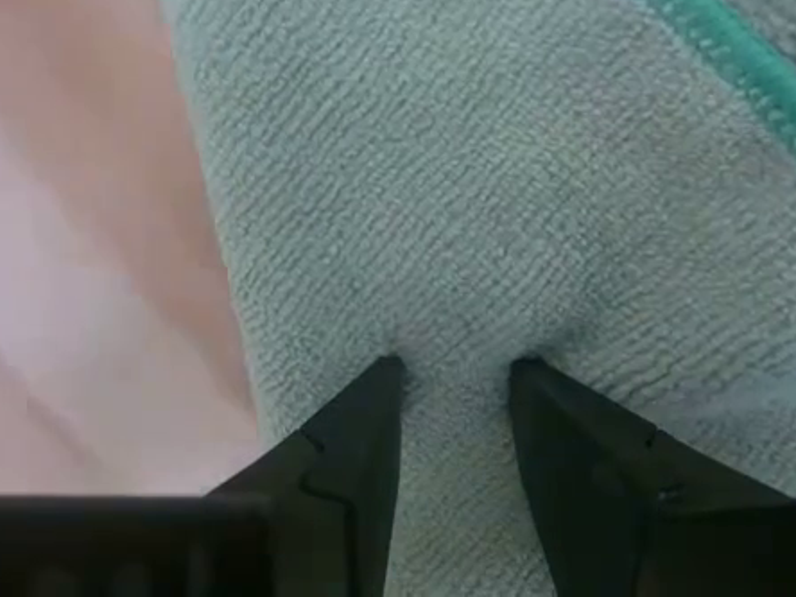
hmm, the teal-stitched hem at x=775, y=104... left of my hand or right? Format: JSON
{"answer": "right"}
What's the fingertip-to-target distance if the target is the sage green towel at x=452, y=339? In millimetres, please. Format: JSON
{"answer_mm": 9}
